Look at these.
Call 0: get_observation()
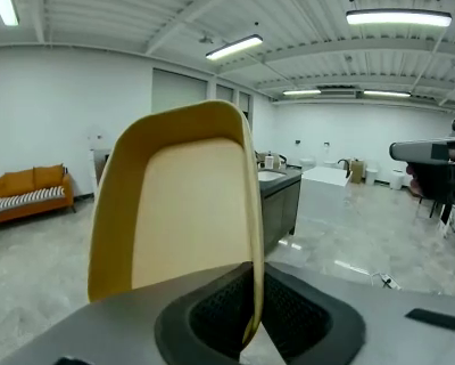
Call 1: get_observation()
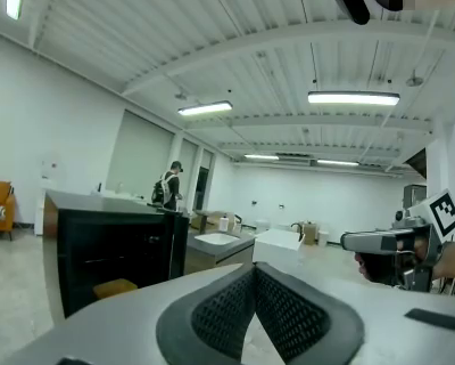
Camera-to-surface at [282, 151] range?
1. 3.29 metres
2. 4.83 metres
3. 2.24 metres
2. 4.83 metres

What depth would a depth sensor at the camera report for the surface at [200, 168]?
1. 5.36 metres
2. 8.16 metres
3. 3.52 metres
1. 5.36 metres

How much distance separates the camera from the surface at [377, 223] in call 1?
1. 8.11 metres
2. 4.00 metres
2. 4.00 metres

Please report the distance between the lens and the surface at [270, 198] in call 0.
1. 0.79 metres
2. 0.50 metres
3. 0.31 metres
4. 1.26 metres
4. 1.26 metres

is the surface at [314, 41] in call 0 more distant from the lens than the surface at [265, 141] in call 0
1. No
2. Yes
1. No

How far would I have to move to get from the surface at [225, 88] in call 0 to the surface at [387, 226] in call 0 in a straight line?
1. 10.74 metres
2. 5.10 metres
2. 5.10 metres

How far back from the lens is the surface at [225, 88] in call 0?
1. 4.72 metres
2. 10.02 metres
1. 4.72 metres

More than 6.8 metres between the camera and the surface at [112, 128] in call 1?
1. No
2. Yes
1. No

